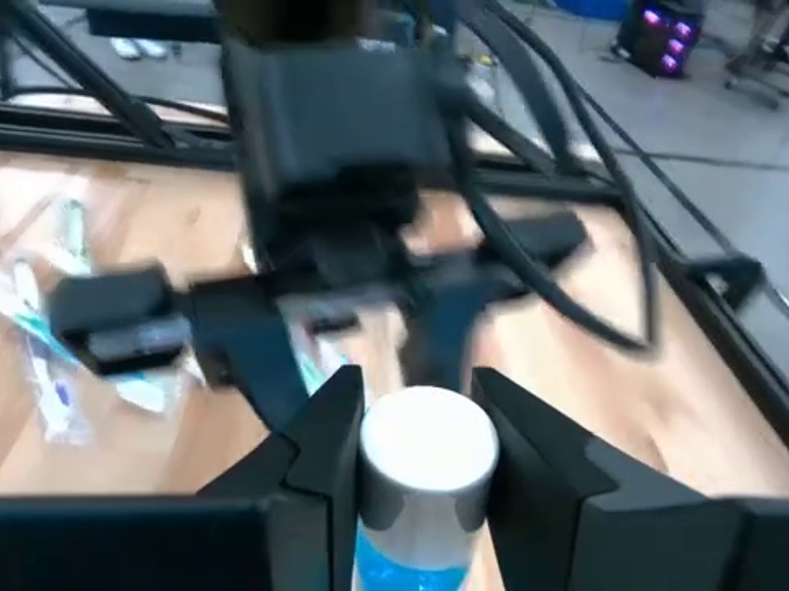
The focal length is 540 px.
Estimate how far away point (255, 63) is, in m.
0.14
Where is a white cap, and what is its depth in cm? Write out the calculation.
Location: (426, 435)
Endpoints: (364, 477), (489, 477)
Size in the image = 489 - 364 = 125 px
Physical size ≈ 1.9 cm
Distance = focal length · physical size / size in the image = 540 · 1.9 / 125 = 8.2 cm
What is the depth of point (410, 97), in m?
0.14
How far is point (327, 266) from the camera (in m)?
0.18
